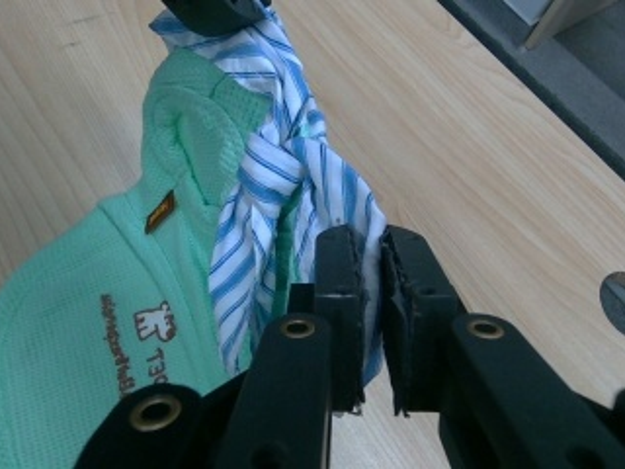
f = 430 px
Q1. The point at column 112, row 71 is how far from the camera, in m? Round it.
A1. 0.31 metres.

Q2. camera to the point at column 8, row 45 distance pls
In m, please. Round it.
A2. 0.31 metres.

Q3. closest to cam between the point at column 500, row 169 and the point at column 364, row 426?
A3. The point at column 364, row 426.

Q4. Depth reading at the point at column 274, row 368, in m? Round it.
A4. 0.06 metres.

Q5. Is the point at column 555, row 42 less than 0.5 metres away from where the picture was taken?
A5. No.

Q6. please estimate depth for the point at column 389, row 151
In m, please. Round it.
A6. 0.31 metres.

